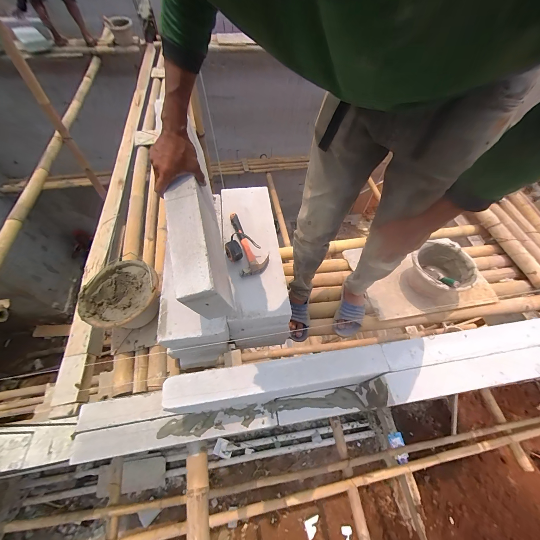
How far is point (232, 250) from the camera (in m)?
0.794
